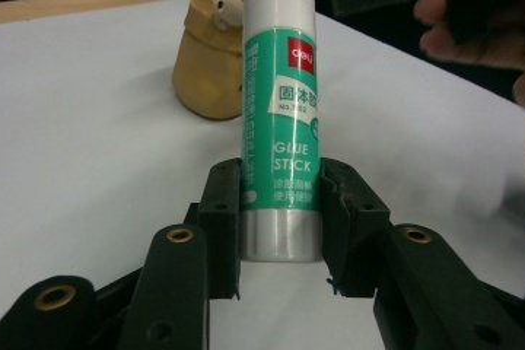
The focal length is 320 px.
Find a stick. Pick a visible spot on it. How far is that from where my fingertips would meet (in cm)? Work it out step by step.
Where the fingertips would meet: at (278, 193), depth ≈ 11.2 cm
Stick: at (280, 131), depth ≈ 8.2 cm
Ahead = object depth - fingertip depth = 8.2 - 11.2 = -3.0 cm
Right of the fingertips ≈ -0.2 cm
Down from the fingertips ≈ -1.8 cm
Total distance = √(ahead² + right² + down²) = √((-3.0)² + (-0.2)² + (-1.8)²) = 3.5 cm
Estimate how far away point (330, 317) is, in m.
0.166
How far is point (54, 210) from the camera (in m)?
0.175
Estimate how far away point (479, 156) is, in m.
0.317
